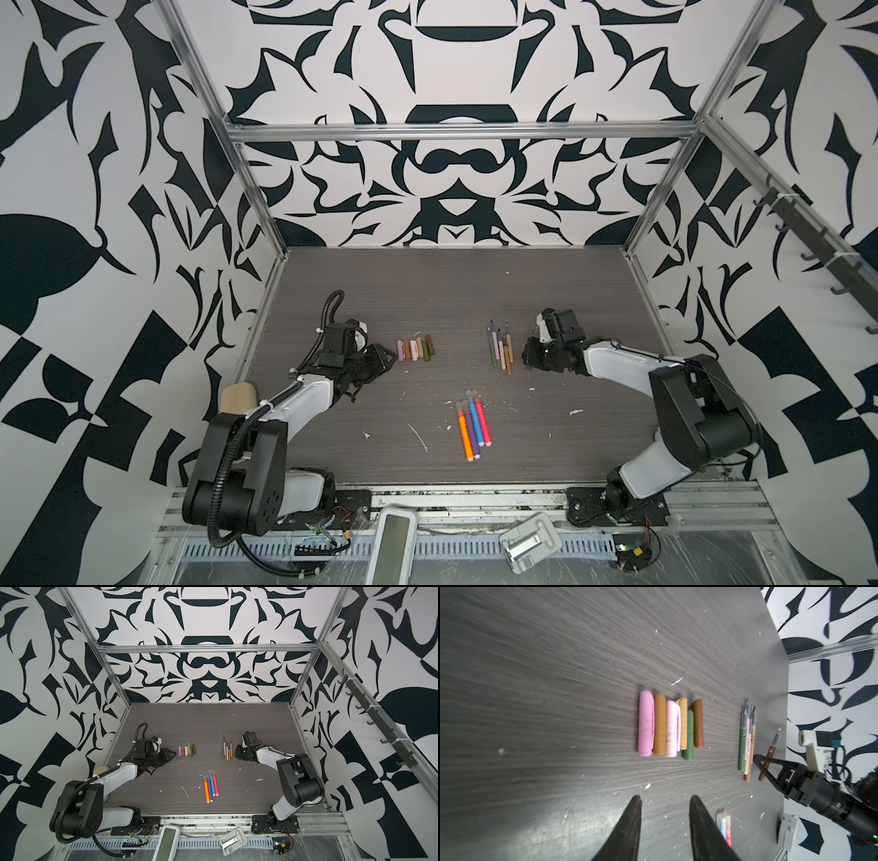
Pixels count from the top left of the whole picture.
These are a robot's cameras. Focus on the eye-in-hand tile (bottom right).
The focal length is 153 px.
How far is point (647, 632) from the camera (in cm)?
16.0
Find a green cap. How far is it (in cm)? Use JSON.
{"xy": [690, 744], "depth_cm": 19.0}
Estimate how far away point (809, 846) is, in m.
0.59
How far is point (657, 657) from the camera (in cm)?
17.0
